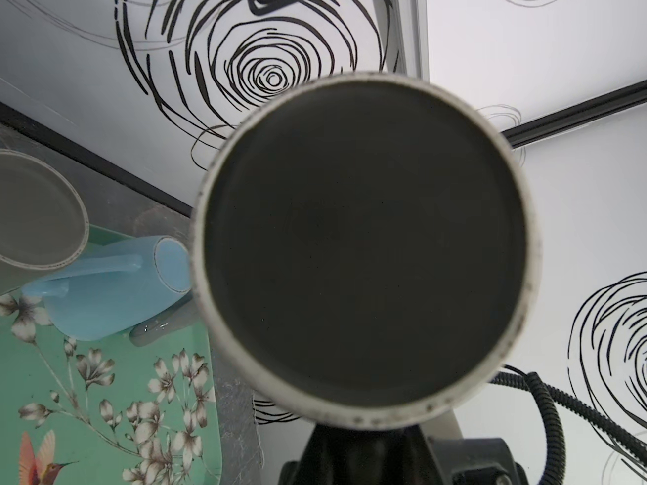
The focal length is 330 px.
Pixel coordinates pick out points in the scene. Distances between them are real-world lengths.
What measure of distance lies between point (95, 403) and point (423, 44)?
491 millimetres

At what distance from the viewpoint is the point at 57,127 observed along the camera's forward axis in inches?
16.85

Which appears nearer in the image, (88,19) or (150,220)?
(88,19)

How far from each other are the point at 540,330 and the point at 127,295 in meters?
0.60

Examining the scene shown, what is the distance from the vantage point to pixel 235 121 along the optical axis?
1.581 feet

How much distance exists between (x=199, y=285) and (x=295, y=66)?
0.41 meters

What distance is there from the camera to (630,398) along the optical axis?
1.530 ft

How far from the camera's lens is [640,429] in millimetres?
454

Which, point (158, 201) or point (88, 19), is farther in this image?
point (158, 201)

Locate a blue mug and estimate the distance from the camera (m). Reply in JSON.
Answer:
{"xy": [117, 291], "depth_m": 0.331}

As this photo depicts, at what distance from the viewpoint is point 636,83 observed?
549 millimetres

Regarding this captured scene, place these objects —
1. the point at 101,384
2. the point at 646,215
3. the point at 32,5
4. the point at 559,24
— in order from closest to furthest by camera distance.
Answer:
the point at 32,5
the point at 101,384
the point at 559,24
the point at 646,215

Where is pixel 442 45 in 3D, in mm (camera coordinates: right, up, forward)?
(156, 240, 407)

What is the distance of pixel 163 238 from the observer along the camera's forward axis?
352 millimetres

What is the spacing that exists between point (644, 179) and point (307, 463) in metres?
0.77

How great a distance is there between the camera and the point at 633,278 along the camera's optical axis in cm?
50.1

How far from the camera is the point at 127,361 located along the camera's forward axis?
405 mm

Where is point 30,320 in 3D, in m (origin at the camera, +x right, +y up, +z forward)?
(-0.252, -0.063, 0.331)
